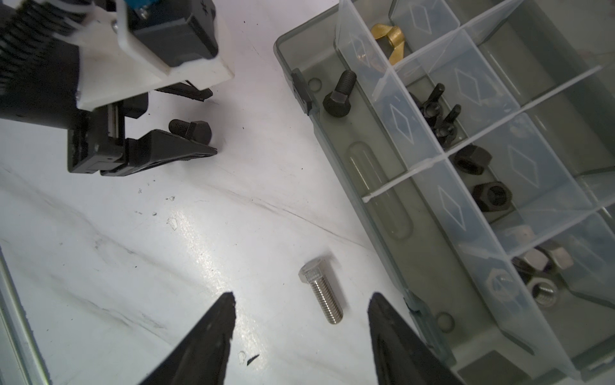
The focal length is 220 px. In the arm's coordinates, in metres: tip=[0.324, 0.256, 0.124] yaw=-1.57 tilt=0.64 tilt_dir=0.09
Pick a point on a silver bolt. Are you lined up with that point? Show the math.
Silver bolt: pixel (321, 294)
Where the gripper would land, going straight down: (309, 271)
Error right in the picture ≈ 0.010 m
Error up in the picture ≈ -0.018 m
Picture right, in the arm's axes = (cos(yaw), sin(yaw)) = (cos(-1.57), sin(-1.57)) = (0.001, -1.000)
Picture up, in the arm's axes = (-sin(yaw), cos(yaw)) = (1.000, 0.001)
Move = error right · picture right + error up · picture up = 0.010 · (0.001, -1.000) + (-0.018) · (1.000, 0.001) = (-0.018, -0.010) m
New position = tip + move = (0.324, 0.256) + (-0.018, -0.010) = (0.306, 0.246) m
Length of the move = √((-0.018)² + (-0.010)²) = 0.021 m
Lined up (within 0.02 m)? 0.021 ≥ 0.02, so no
